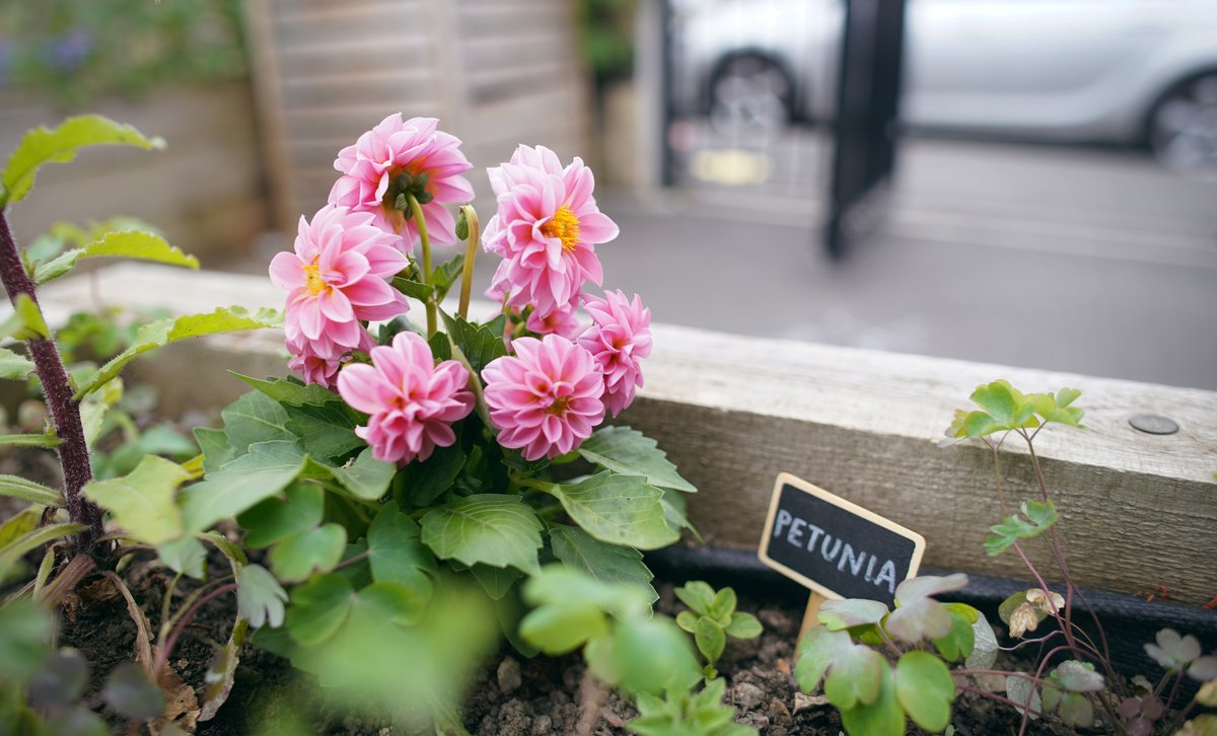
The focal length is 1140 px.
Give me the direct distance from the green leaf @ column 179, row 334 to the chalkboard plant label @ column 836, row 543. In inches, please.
11
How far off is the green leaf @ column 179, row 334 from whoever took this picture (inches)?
18
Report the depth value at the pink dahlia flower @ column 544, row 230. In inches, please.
17
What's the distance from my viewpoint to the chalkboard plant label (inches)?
19
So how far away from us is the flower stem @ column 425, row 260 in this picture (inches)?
18
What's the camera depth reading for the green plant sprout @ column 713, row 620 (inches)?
19
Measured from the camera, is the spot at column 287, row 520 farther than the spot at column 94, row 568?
Nope
